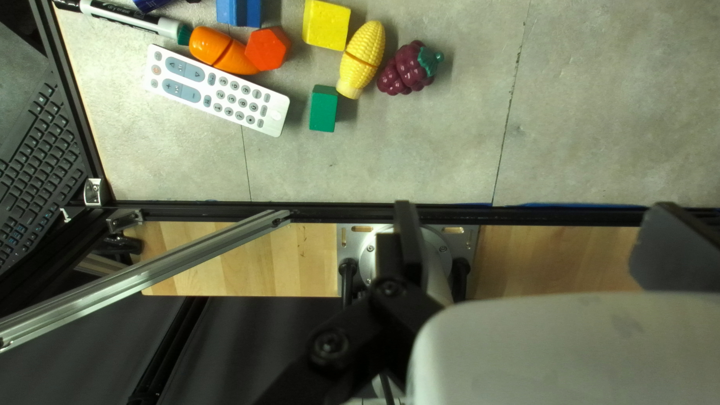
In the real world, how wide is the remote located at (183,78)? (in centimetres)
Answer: 4.8 cm
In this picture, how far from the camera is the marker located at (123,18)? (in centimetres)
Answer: 39.3 cm
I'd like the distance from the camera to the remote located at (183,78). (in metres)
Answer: 0.416 m
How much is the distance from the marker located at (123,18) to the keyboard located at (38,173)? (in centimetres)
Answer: 38.8 cm
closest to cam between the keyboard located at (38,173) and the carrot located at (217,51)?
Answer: the carrot
